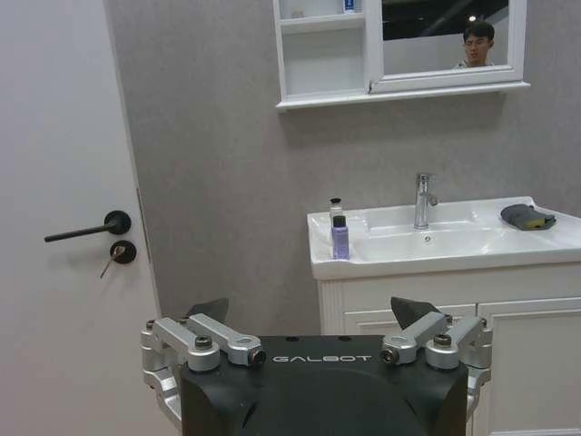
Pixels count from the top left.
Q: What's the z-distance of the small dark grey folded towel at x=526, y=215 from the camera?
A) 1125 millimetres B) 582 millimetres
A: A
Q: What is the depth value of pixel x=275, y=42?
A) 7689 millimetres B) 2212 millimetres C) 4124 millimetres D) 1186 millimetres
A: D
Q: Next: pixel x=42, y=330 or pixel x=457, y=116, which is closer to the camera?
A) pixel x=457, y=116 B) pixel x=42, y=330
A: B
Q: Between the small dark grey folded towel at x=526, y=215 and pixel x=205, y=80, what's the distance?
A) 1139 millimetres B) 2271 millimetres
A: A
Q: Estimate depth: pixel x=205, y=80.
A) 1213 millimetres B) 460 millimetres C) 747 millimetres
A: A
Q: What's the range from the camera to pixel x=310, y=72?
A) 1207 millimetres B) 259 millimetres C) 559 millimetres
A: A
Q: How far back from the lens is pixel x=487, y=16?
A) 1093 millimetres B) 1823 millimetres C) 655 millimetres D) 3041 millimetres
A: A
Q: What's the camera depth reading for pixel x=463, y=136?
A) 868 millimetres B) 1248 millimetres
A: B
